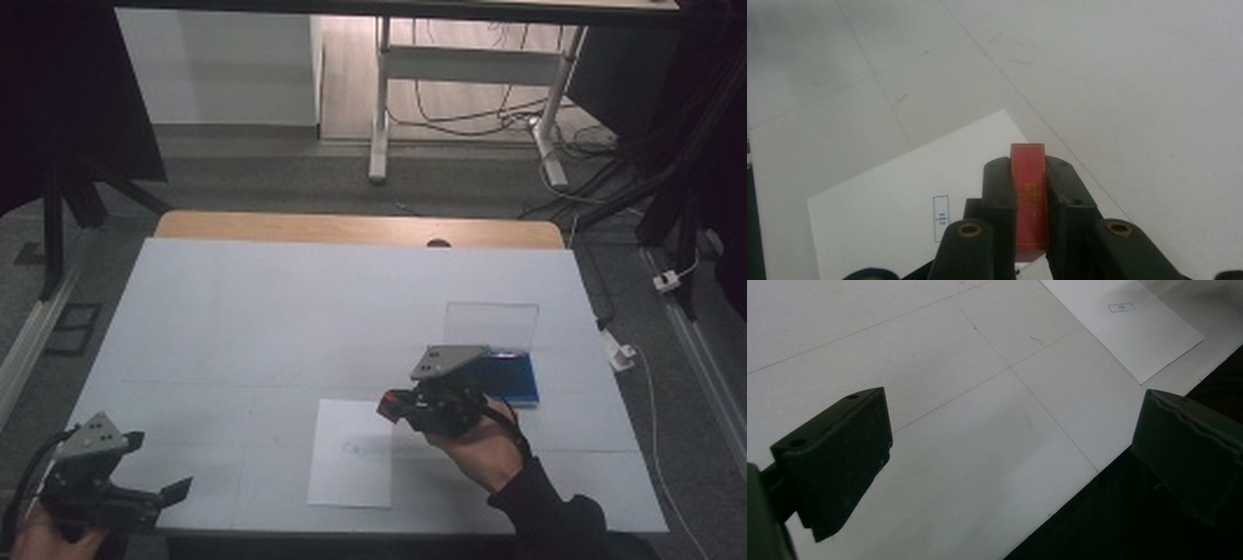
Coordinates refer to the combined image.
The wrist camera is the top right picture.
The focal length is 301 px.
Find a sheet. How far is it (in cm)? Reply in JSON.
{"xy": [880, 207], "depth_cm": 19.1}
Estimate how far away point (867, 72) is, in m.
0.258
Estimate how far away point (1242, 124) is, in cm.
20.2
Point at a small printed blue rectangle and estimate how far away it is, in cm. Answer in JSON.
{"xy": [940, 218], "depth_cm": 18.4}
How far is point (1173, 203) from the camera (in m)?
0.177
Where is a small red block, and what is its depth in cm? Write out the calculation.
Pixel: (1030, 196)
Endpoints: (1027, 144), (1033, 262)
Apparent size = √((1033 - 1027)² + (262 - 144)²) = 118 px
Actual size ≈ 3.8 cm
Depth = focal length × actual size / apparent size = 301 × 3.8 / 118 = 9.7 cm
